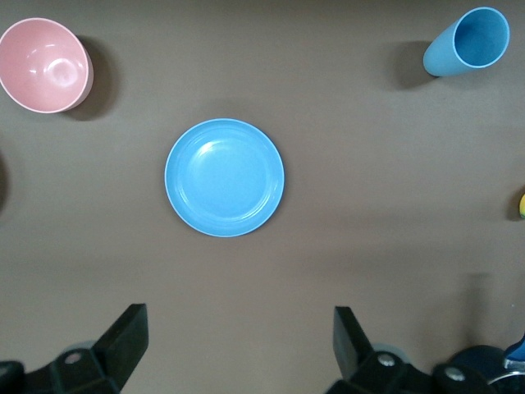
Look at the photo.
Q: fingertips to the blue plate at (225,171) under 0.98 meters? Answer in JSON.
A: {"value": true}
